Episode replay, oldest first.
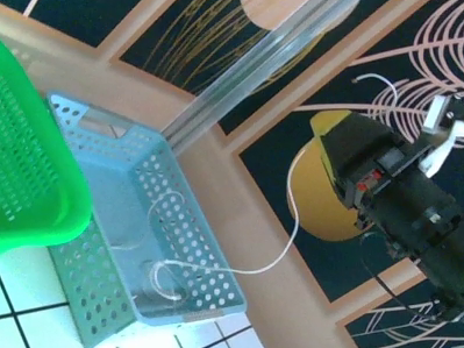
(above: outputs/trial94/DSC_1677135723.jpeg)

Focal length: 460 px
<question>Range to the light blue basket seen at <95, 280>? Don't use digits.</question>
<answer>Seventeen inches.</answer>
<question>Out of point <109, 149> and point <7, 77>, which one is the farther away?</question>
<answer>Point <109, 149>.</answer>
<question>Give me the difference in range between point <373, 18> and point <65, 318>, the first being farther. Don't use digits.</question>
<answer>Twelve inches.</answer>
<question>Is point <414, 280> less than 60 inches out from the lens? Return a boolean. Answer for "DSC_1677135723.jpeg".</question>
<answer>True</answer>
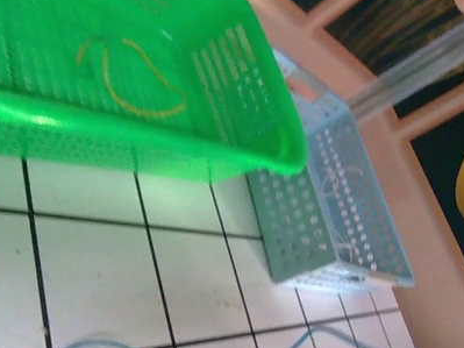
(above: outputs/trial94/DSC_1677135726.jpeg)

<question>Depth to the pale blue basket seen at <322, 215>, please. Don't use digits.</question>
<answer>Eighteen inches.</answer>
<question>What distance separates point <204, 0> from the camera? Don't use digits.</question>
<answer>Twenty-one inches.</answer>
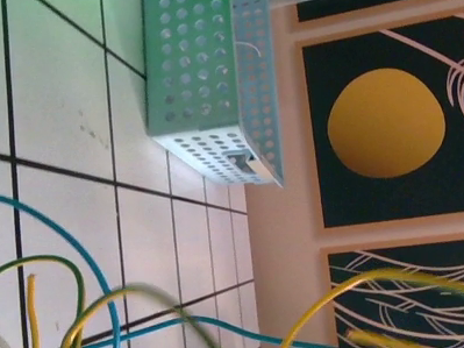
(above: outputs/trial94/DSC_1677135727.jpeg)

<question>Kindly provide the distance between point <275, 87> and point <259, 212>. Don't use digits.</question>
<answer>Ten inches.</answer>
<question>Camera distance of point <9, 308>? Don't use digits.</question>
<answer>Eight inches.</answer>
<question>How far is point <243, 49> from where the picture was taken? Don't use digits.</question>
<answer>Twenty-four inches.</answer>
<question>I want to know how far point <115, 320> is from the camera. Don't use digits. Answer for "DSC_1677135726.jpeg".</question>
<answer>Twelve inches.</answer>
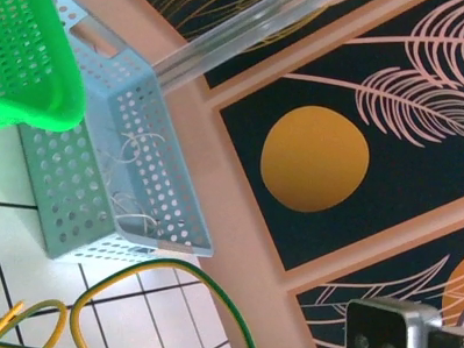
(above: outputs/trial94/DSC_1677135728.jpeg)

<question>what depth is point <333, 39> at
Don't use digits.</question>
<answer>Thirty-one inches.</answer>
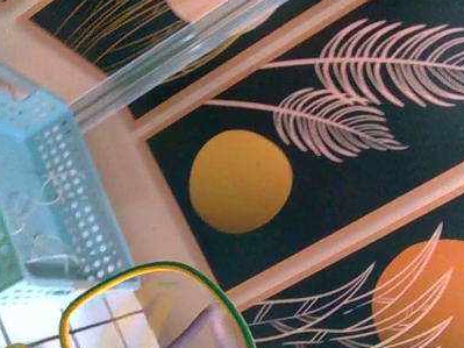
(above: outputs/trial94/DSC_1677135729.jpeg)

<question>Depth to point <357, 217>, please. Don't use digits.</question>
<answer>Twenty-nine inches.</answer>
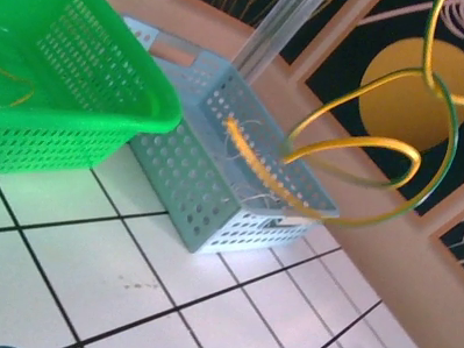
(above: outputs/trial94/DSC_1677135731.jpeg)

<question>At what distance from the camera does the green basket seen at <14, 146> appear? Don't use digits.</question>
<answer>Thirteen inches.</answer>
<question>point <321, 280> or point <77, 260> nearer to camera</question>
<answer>Point <77, 260>.</answer>
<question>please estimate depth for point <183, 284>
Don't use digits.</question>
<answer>Sixteen inches.</answer>
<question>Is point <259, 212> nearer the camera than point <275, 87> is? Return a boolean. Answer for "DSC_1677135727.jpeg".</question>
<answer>False</answer>
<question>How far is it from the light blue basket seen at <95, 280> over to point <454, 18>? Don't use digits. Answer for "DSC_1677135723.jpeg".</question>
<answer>Twenty-five inches.</answer>
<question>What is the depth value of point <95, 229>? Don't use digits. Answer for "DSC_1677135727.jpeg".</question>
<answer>Twelve inches.</answer>
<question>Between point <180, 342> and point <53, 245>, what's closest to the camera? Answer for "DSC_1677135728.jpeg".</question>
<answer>Point <53, 245>.</answer>
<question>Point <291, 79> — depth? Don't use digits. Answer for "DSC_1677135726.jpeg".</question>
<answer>Twenty-five inches.</answer>
